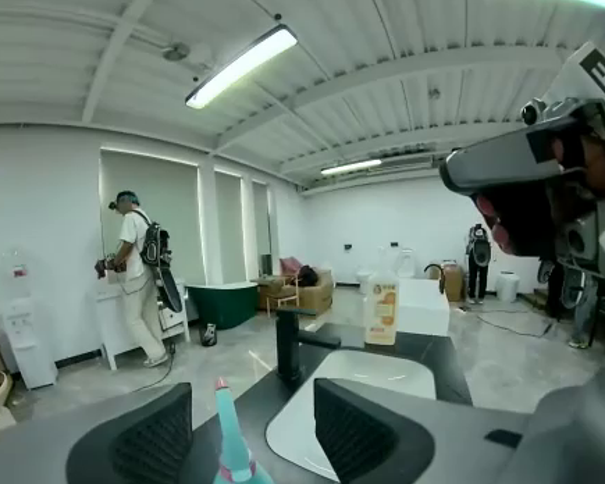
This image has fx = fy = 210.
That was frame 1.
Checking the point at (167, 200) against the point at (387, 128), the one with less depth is the point at (167, 200).
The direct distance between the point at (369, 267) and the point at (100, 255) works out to 5.00 m.
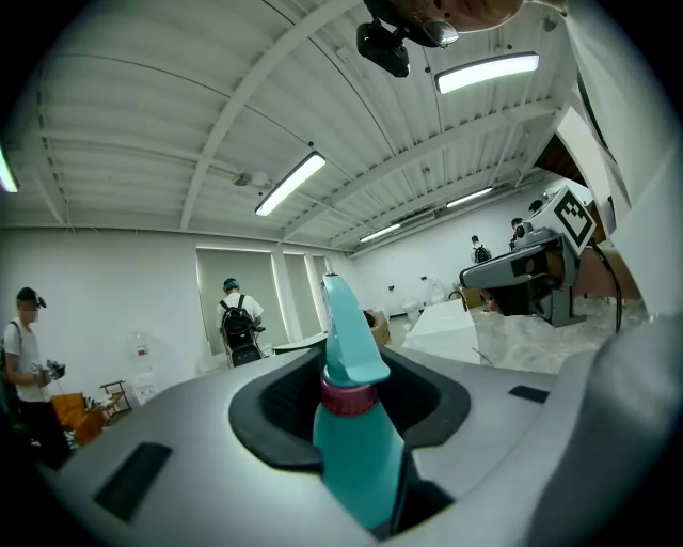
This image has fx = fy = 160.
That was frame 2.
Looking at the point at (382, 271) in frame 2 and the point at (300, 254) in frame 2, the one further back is the point at (382, 271) in frame 2.
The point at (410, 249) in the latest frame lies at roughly 4.80 m from the camera.
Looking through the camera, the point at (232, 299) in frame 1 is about 2.61 m away.
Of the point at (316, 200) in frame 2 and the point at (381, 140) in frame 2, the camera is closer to the point at (381, 140) in frame 2.
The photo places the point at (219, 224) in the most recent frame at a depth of 2.18 m.
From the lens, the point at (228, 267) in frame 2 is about 2.47 m away.
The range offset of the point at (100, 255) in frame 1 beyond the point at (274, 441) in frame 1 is 1.40 m.
